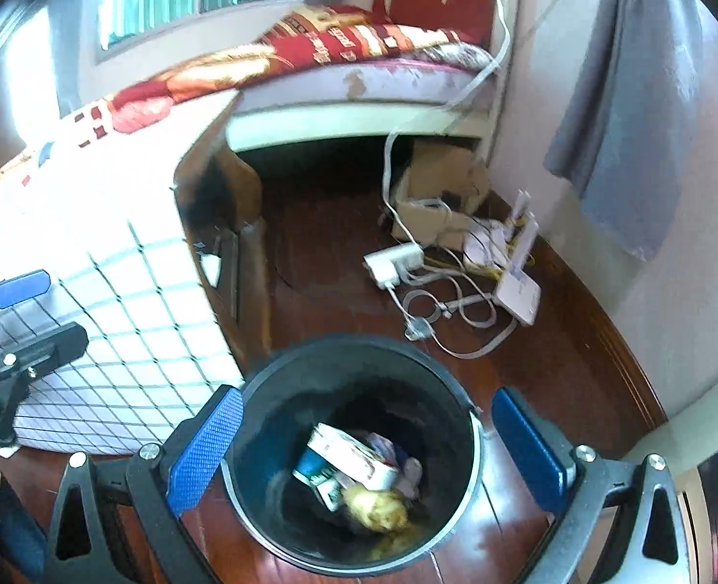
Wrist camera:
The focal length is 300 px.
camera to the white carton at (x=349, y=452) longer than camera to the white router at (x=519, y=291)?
no
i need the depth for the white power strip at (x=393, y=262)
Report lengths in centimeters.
Depth: 68.5cm.
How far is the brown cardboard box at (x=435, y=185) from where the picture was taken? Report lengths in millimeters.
About 906mm from the camera.
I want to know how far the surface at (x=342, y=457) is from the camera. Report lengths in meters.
I'd estimate 0.323m.
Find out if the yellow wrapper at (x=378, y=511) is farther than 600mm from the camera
no
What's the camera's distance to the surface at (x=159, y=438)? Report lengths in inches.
Maybe 12.4in.
